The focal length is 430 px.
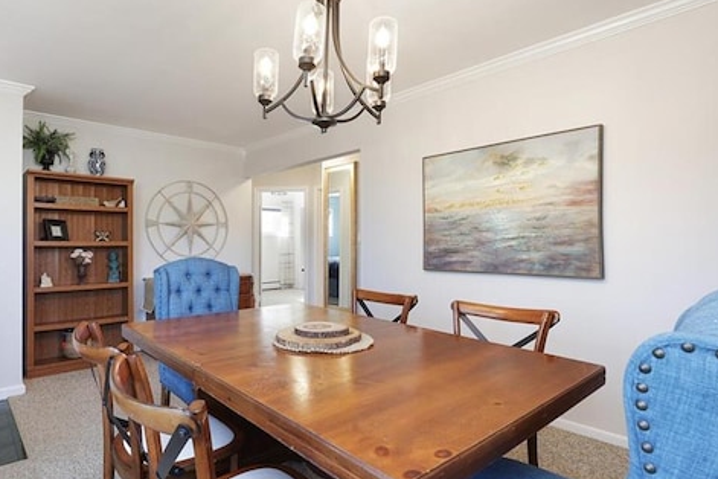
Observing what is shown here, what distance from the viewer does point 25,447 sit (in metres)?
2.26

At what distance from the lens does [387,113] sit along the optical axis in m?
3.71

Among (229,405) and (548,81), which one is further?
(548,81)

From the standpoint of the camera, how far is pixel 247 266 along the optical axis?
5.53 meters

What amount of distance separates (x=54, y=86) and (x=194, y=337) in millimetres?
2721

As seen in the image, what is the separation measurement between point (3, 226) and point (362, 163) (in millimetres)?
2959

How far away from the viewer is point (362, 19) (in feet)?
7.78

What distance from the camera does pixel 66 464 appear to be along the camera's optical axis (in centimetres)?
211

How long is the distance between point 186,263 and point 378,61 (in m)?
1.73

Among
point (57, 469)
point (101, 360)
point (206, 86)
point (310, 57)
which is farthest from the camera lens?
point (206, 86)

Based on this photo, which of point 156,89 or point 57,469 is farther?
point 156,89

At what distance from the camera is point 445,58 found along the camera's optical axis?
2.96 meters

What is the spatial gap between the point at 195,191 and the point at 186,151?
48cm

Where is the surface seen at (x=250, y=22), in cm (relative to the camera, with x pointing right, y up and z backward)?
(-62, 121, -235)

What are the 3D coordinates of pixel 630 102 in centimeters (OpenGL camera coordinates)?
(147, 75, -255)

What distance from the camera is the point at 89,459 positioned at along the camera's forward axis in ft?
7.11

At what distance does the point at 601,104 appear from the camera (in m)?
2.65

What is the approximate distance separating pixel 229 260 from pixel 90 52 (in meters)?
3.11

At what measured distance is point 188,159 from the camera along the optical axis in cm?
497

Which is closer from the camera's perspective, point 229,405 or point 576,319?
point 229,405

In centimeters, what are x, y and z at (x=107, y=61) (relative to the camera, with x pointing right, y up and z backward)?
(-173, 122, -277)

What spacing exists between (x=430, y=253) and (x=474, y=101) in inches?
45.0

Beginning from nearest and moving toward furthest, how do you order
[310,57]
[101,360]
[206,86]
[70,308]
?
1. [101,360]
2. [310,57]
3. [206,86]
4. [70,308]
